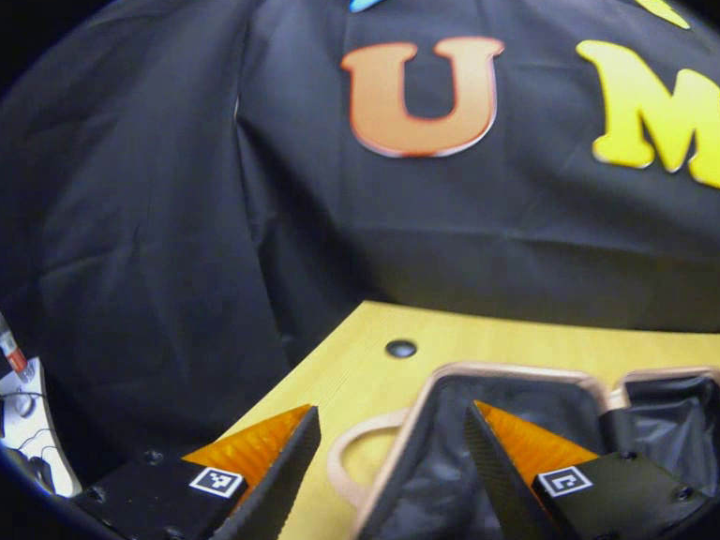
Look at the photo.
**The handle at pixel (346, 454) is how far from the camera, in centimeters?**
24.8 centimetres

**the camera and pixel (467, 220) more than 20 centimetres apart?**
yep

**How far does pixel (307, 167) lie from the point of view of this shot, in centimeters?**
53.8 centimetres

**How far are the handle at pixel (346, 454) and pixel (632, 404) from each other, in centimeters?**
35.7 centimetres

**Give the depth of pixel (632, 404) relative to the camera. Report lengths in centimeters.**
21.5 centimetres

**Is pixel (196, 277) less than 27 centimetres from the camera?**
nope

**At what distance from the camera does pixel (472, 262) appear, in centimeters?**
47.8 centimetres

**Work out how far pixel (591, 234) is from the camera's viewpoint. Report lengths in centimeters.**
36.6 centimetres

